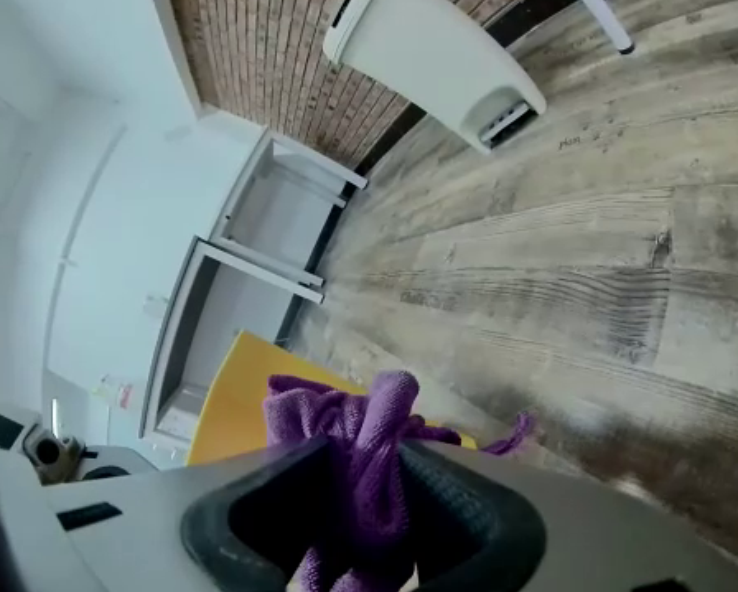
- Of pixel [401, 112] and pixel [369, 299], which sits deeper in the scene?
= pixel [401, 112]
- Looking at this photo, what's the depth of pixel [272, 315] in m? Just the number.
= 1.929
- depth of pixel [219, 342] relative to pixel [440, 197], how much more
Answer in m. Just the number.
= 1.154
- What is the distance between the camera and pixel [326, 317] in m? Just the number.
= 1.131
- From where this photo was taken, how far away is pixel [401, 446] in m? Just the number.
= 0.090
